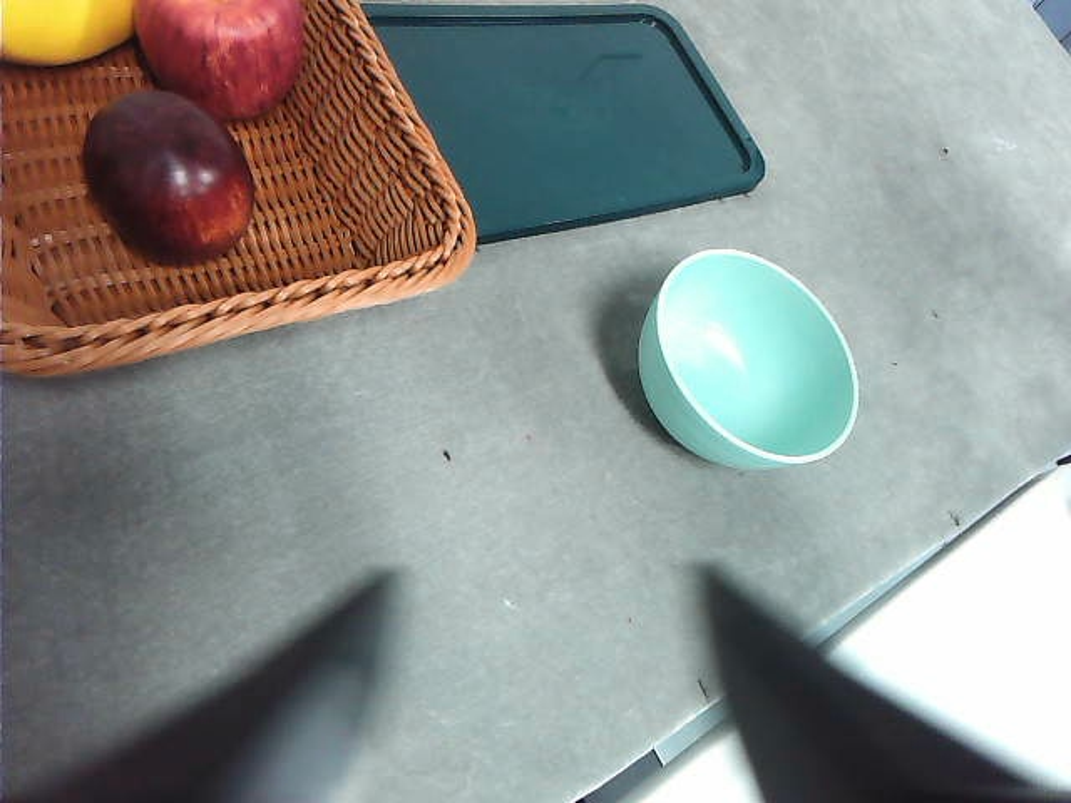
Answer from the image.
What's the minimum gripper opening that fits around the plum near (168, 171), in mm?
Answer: 55
